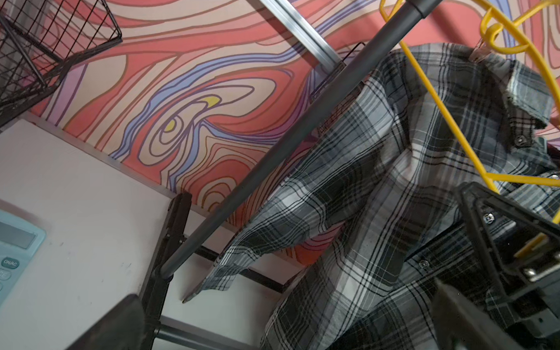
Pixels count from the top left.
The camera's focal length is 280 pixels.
Prompt: Along the viewing direction, how far away is point (98, 103) in cm? Roughly is fine. Answer in a sentence.
Response: Point (98, 103) is at a depth of 54 centimeters.

Prompt: Along the viewing direction, how far away is point (325, 103) in cm? Roughly is fine. Answer in a sentence.
Response: Point (325, 103) is at a depth of 30 centimeters.

Prompt: Along the viewing direction, how far away is point (156, 87) in cm? Roughly is fine. Answer in a sentence.
Response: Point (156, 87) is at a depth of 53 centimeters.

Prompt: Along the viewing direction, how far away is point (418, 320) in cm? Roughly is fine. Answer in a sentence.
Response: Point (418, 320) is at a depth of 39 centimeters.

Prompt: Along the viewing direction, how far away is point (171, 37) in cm? Roughly is fine. Answer in a sentence.
Response: Point (171, 37) is at a depth of 48 centimeters.

Prompt: Along the viewing direction, how far away is point (418, 288) in cm? Roughly is fine. Answer in a sentence.
Response: Point (418, 288) is at a depth of 40 centimeters.

Prompt: the depth at point (303, 25) in cm? Roughly is fine. Answer in a sentence.
Response: The distance from the camera to point (303, 25) is 45 centimeters.

